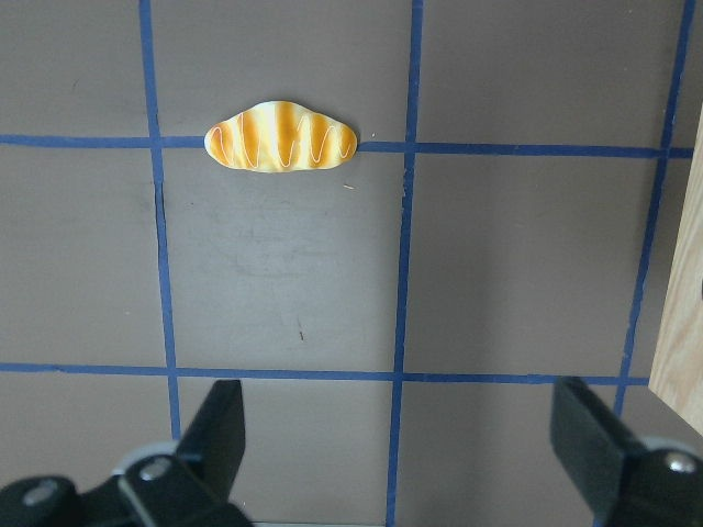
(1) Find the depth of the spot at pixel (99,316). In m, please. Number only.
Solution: 0.527
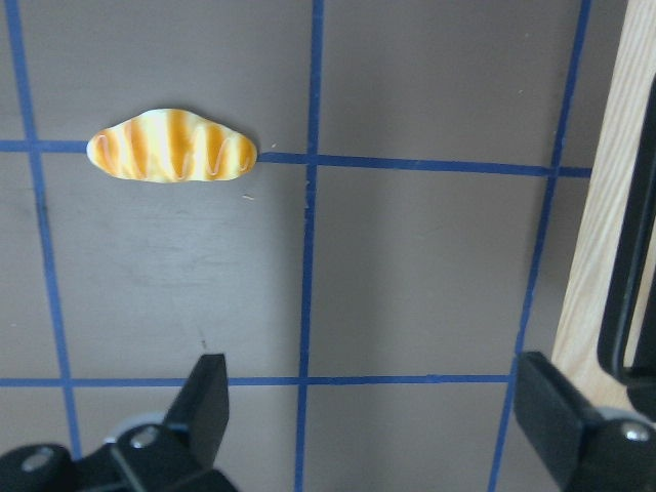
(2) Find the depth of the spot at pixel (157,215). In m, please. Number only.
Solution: 0.439
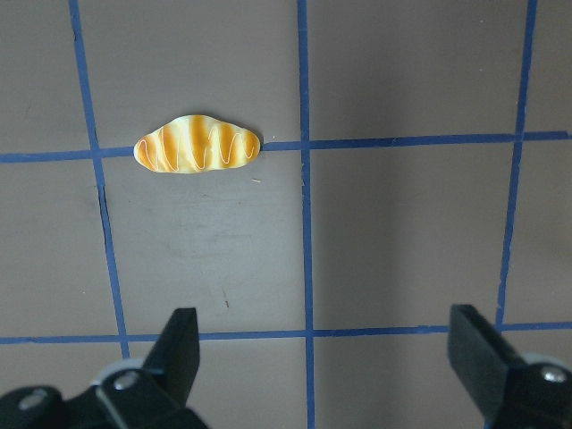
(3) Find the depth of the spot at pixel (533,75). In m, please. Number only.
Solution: 0.449
